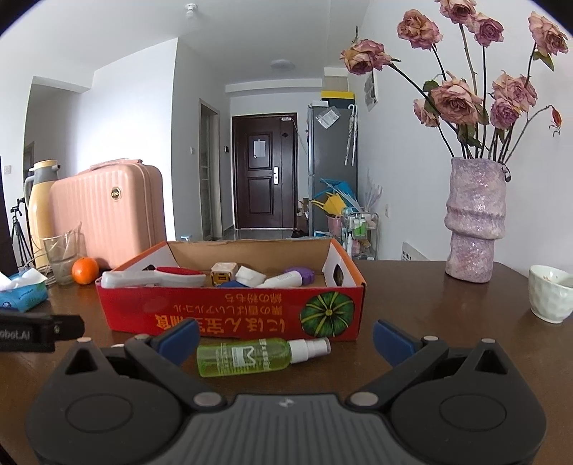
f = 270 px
please estimate depth for the spot at pixel column 202, row 342
A: 0.18 meters
B: 0.11 meters
C: 0.29 meters
D: 0.07 meters
-> C
Depth estimate for the spot at pixel column 132, row 294, please.
A: 0.58 meters
B: 0.27 meters
-> B
Estimate how far from the lens the spot at pixel column 115, row 356 is.
A: 0.07 meters
B: 0.04 meters
C: 0.02 meters
-> A
Would you say the spot at pixel column 208, row 191 sits under 5.4 meters away from the camera?
A: No
B: Yes
-> B
When you look at this picture and think about how far things are from the camera, which would you say is nearer, the spot at pixel column 327, row 144 or the spot at pixel column 280, row 182?
A: the spot at pixel column 327, row 144
B: the spot at pixel column 280, row 182
-> A
Q: distance between the spot at pixel column 115, row 356 and the spot at pixel column 132, row 294?
A: 0.06 meters
B: 0.11 meters
C: 0.48 meters
D: 0.23 meters
-> D
Please tell me the depth of the spot at pixel column 292, row 229 as seen from the camera.
A: 4.82 meters
B: 20.45 meters
C: 42.11 meters
D: 9.93 meters
-> A
How long would a straight line from the spot at pixel column 280, row 182 to the spot at pixel column 327, row 144 be?
A: 1.92 meters
B: 0.97 meters
-> A
